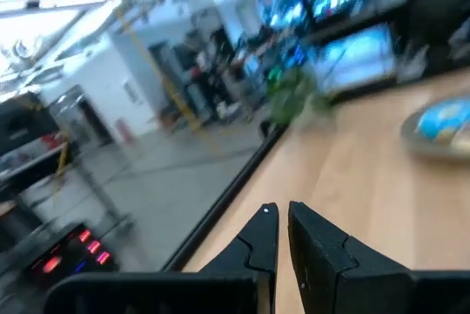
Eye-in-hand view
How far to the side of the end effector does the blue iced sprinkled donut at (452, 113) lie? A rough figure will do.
Just about 27 centimetres to the right.
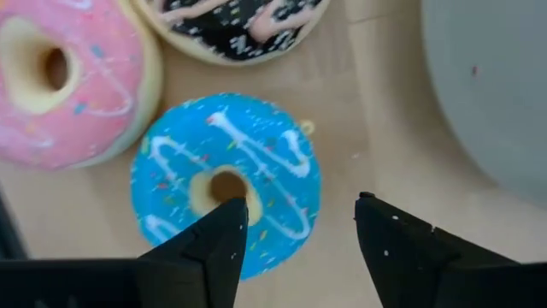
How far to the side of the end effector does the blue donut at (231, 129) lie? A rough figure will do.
Just about 3 centimetres to the left.
